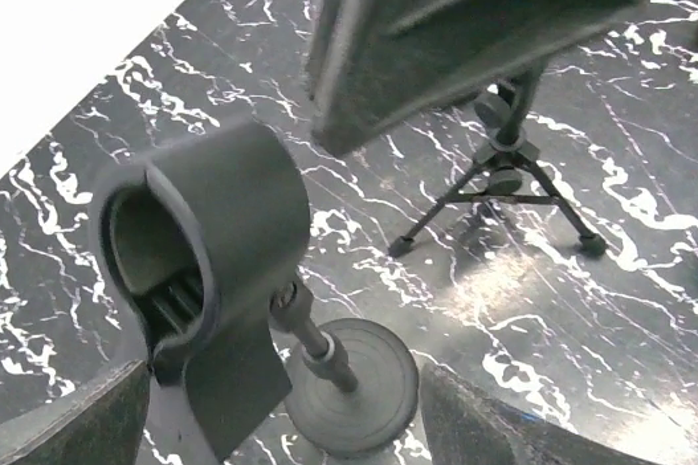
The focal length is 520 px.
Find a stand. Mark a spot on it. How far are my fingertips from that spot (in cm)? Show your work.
Where the fingertips would meet: at (283, 375), depth ≈ 14.9 cm
Stand: at (350, 403), depth ≈ 41.3 cm
Ahead = object depth - fingertip depth = 41.3 - 14.9 = 26.4 cm
Right of the fingertips ≈ 5.0 cm
Down from the fingertips ≈ 5.5 cm
Distance = √(ahead² + right² + down²) = √(26.4² + 5.0² + 5.5²) = 27.4 cm
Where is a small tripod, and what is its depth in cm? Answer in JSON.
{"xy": [509, 154], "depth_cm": 34.5}
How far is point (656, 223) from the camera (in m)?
0.400
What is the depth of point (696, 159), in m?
0.405
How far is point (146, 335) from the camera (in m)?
0.148
